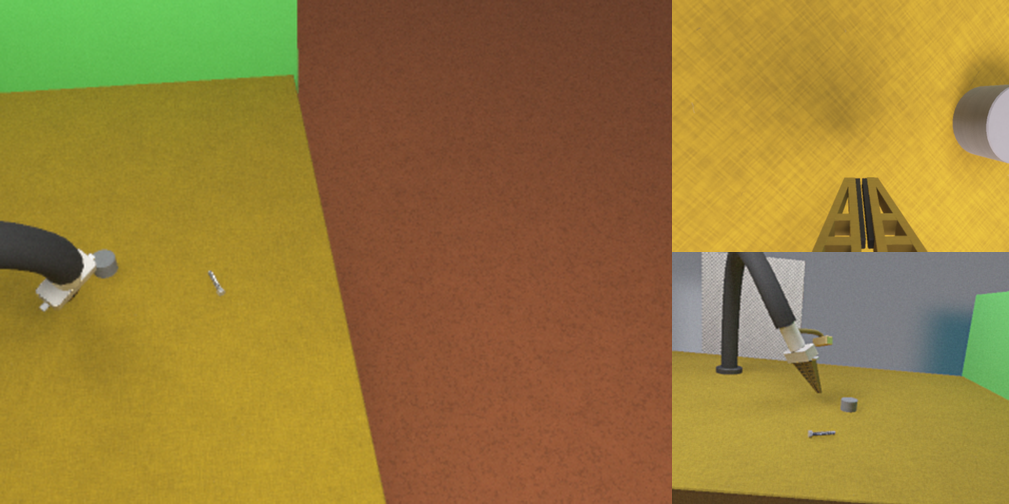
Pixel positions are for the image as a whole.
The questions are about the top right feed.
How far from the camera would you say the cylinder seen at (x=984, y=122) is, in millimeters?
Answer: 145 millimeters
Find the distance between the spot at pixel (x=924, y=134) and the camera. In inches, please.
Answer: 6.6 inches
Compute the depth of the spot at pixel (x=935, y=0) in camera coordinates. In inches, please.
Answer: 6.3 inches
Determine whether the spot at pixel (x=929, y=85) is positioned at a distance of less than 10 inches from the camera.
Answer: Yes
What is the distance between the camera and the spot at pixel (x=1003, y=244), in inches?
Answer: 7.4 inches
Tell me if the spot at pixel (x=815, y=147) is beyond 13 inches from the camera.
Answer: No
